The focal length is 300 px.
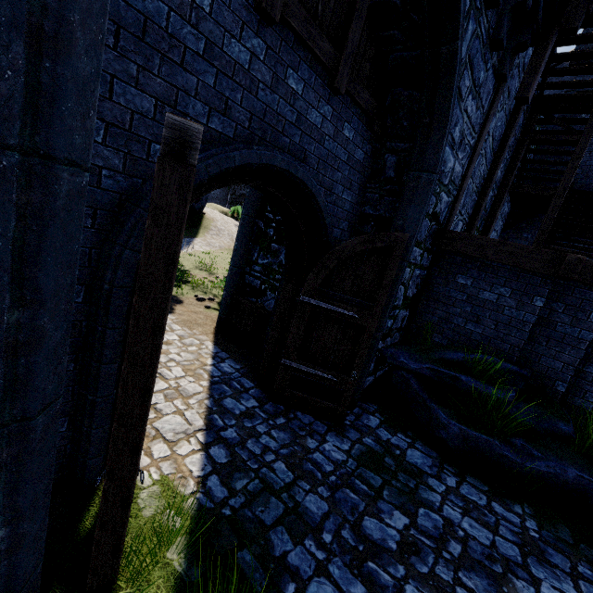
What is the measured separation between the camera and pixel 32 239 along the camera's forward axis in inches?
53.5

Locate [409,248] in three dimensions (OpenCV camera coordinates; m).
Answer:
(1.94, -0.82, 5.12)

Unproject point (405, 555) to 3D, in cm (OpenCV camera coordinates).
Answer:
(119, 284, 325)

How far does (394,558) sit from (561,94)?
40.9 feet

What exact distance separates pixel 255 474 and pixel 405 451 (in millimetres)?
2623

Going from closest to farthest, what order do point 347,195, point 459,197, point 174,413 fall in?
point 174,413 < point 347,195 < point 459,197

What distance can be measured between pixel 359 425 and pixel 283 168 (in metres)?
4.53

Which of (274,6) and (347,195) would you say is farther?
(347,195)

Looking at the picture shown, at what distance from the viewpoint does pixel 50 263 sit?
144 cm

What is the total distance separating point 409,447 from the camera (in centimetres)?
509

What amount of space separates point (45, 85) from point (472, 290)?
7488 millimetres

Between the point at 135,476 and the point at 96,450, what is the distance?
3.96 feet

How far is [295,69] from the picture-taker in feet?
11.6

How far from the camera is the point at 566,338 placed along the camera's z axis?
5.97 metres

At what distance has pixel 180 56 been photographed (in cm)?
259

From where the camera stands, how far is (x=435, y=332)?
23.6 feet

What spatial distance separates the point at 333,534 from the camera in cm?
337

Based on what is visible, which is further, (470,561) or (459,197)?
(459,197)

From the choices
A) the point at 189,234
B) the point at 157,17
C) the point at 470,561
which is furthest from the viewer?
the point at 189,234

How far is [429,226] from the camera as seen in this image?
244 inches

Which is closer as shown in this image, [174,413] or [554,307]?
[174,413]

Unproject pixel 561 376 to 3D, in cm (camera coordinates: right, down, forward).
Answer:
(538, 163, 601)

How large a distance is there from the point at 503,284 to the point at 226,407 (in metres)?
6.17
